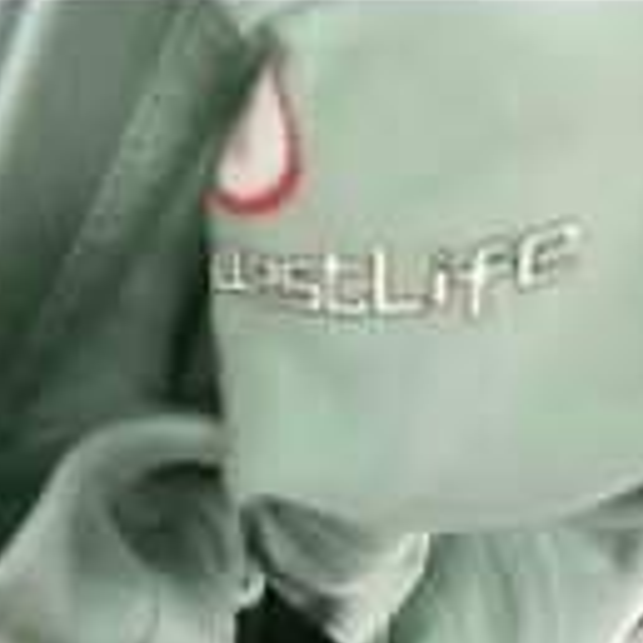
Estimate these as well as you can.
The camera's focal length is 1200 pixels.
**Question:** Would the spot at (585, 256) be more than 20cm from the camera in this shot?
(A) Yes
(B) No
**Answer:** (B) No

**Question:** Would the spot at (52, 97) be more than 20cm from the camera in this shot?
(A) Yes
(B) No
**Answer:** (B) No

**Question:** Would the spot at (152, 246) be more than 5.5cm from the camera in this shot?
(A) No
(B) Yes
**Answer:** (B) Yes

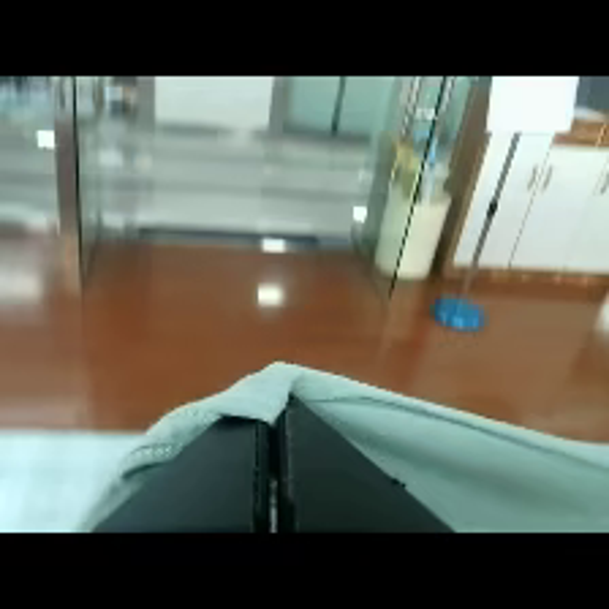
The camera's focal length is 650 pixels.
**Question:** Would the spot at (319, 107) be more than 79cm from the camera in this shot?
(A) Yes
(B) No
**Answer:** (A) Yes

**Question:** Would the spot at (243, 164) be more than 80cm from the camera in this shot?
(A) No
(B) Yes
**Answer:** (B) Yes

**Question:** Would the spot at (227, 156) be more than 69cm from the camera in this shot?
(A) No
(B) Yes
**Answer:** (B) Yes

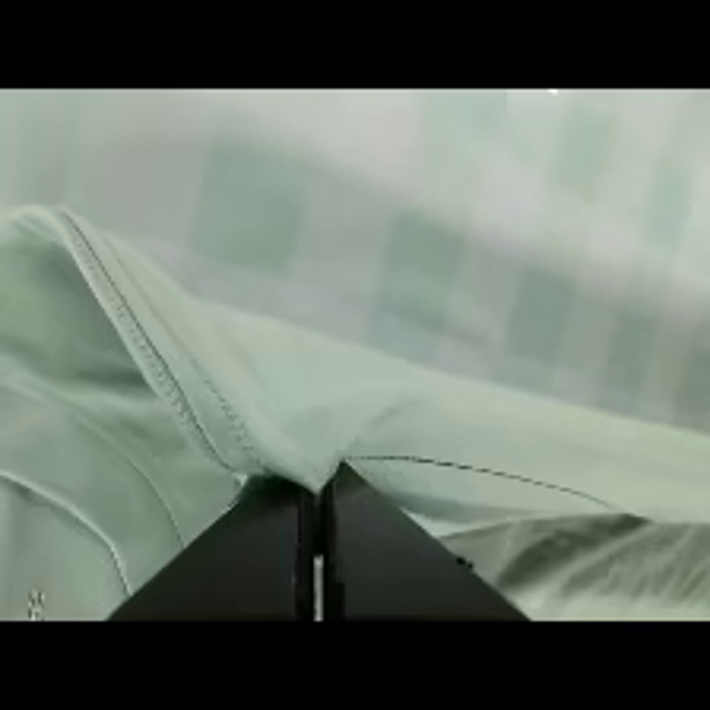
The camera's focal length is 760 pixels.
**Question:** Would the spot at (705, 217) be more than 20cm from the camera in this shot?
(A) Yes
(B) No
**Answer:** (A) Yes

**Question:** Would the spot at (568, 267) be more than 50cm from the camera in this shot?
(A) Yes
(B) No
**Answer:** (B) No

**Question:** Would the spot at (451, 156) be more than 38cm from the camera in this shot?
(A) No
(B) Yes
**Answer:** (A) No

